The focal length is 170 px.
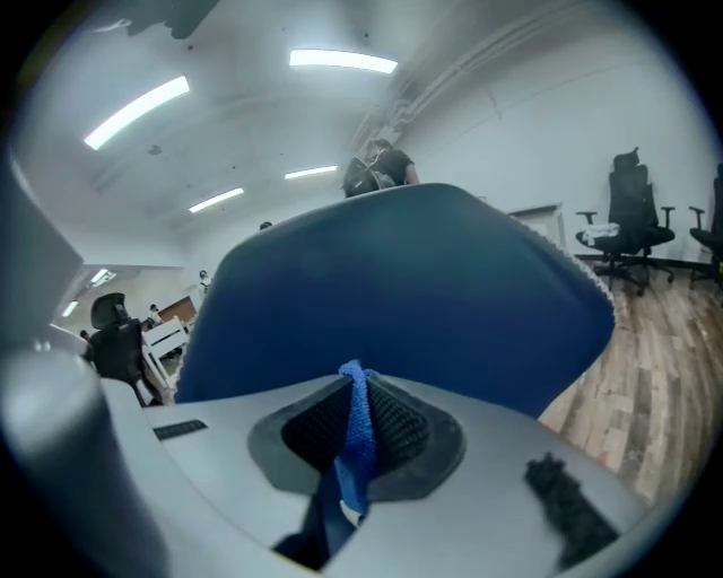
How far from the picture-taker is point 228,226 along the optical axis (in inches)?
151.81

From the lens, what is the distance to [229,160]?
7.941 ft

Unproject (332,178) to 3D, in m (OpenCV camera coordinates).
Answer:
(-1.006, -3.568, 4.798)

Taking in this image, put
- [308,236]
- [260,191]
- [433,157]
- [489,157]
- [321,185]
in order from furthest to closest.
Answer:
[321,185], [260,191], [433,157], [489,157], [308,236]

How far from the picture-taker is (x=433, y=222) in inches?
5.03

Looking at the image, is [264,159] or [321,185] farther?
[321,185]

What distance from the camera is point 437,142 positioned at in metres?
2.413

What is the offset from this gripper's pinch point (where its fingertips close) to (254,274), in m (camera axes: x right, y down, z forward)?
(-0.079, -0.065, 0.013)

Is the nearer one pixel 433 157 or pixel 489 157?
pixel 489 157

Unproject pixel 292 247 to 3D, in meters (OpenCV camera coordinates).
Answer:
(-0.056, -0.033, 0.123)

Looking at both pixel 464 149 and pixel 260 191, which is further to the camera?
pixel 260 191

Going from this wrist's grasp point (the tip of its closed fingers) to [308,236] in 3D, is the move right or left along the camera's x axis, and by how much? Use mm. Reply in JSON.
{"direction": "left", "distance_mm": 36}

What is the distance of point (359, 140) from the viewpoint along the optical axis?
2.987 m

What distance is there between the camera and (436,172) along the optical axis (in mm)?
2760

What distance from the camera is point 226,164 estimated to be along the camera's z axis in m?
2.443

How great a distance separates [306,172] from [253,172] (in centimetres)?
131.5

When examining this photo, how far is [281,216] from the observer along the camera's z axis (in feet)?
14.670

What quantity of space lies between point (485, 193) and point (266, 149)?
426.1 centimetres

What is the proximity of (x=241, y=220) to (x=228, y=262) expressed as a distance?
216.24 inches

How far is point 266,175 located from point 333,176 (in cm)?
209.7

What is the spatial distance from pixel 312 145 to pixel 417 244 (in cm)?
462.6

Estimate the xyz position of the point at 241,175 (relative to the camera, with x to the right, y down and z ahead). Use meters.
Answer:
(-2.860, -2.682, 2.985)

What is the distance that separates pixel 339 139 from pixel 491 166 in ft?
10.909

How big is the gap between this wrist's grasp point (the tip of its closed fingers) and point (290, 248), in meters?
0.101

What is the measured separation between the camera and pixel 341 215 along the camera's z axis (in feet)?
0.422

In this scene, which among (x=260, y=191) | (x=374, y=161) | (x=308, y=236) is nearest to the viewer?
(x=308, y=236)
